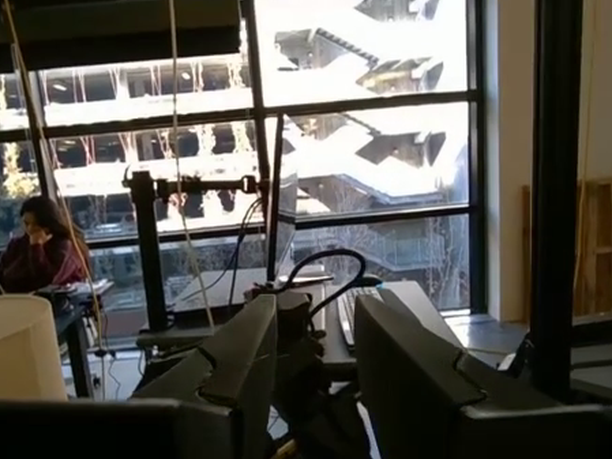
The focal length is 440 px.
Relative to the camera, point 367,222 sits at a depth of 11.5 ft.
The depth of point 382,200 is 11.5 ft.
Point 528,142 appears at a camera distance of 10.6 ft.
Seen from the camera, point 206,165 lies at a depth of 10.6 ft.
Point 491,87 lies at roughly 10.6 ft from the camera.
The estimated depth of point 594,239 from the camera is 10.9 ft.
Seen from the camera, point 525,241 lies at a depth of 11.0 ft.
